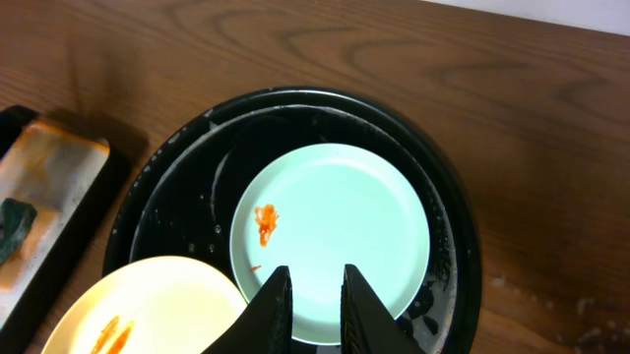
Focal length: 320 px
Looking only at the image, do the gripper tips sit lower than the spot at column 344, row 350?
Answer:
No.
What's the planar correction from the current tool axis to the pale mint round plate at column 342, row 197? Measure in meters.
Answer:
Right by 0.028 meters / down by 0.082 meters.
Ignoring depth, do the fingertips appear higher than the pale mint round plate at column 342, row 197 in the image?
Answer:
No.
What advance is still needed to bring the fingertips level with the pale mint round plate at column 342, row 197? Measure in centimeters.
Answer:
21.2 centimeters.
